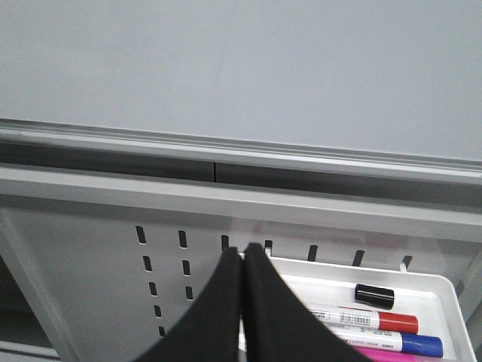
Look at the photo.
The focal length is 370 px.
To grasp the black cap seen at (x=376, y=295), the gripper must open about 0.7 inches.
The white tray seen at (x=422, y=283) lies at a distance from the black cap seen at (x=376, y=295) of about 1.8 inches.
